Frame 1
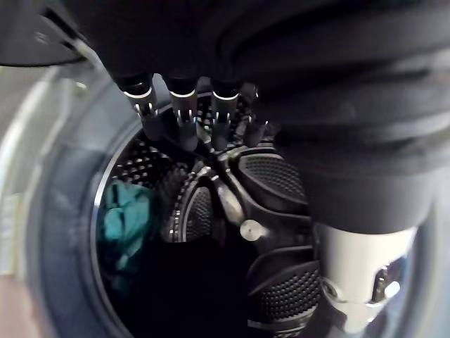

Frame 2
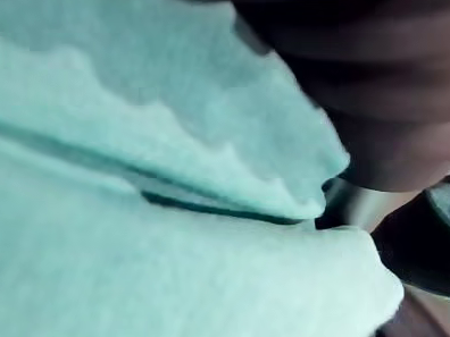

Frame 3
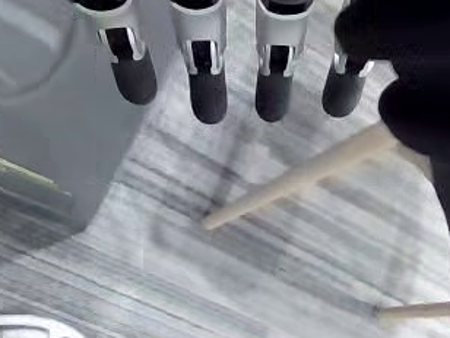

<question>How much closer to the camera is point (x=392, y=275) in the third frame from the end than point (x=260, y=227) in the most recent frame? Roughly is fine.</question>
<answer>58 cm</answer>
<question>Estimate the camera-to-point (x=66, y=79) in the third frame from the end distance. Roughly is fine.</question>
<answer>26 cm</answer>
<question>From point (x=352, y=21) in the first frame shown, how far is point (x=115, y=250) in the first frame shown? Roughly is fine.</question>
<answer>45 cm</answer>
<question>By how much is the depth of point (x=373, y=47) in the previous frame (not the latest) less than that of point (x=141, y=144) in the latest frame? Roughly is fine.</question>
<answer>57 cm</answer>
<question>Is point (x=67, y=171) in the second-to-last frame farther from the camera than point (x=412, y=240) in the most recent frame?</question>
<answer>nope</answer>
